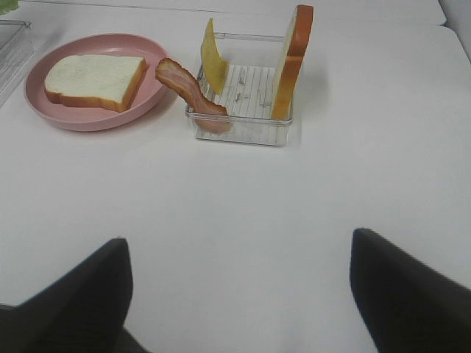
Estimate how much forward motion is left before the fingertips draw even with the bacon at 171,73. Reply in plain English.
The bacon at 171,73 lies ahead of the gripper tips, along the gripper axis, by 14.0 in.
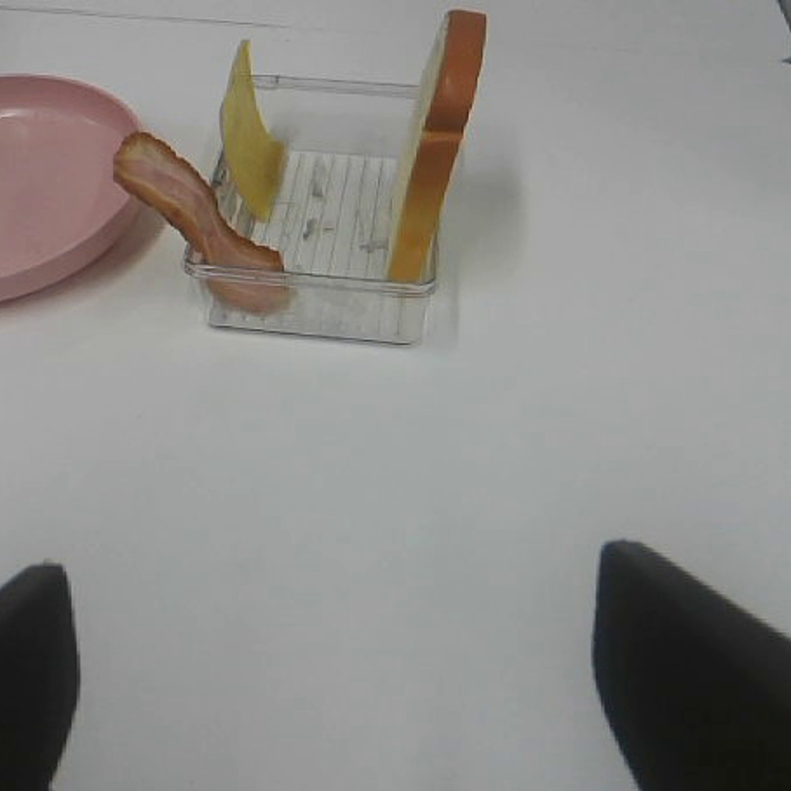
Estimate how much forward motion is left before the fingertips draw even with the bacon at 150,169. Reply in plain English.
The bacon at 150,169 lies ahead of the gripper tips, along the gripper axis, by 14.0 in.
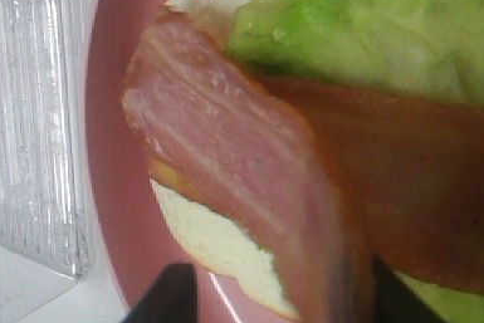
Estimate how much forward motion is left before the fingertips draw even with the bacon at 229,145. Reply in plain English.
The bacon at 229,145 lies ahead of the gripper tips, along the gripper axis, by 1.9 in.
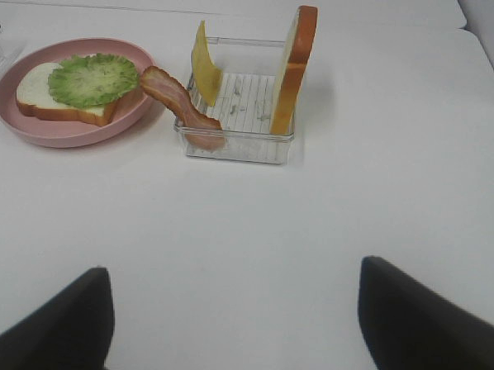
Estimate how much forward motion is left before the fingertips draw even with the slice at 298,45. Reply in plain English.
The slice at 298,45 lies ahead of the gripper tips, along the gripper axis, by 13.6 in.
